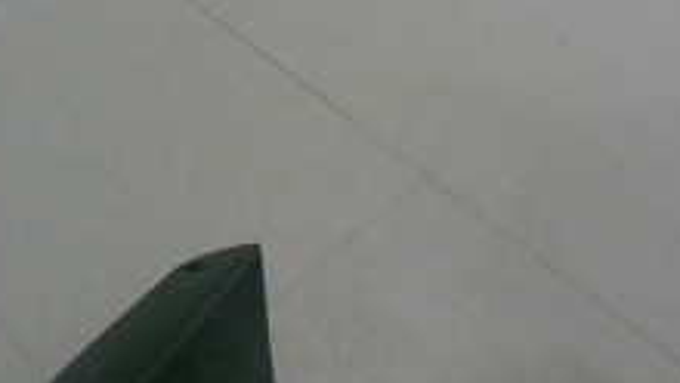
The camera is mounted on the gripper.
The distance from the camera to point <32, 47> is 221 mm.
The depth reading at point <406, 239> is 159 mm.
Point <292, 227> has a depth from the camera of 167 mm.
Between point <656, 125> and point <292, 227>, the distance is 98 mm.
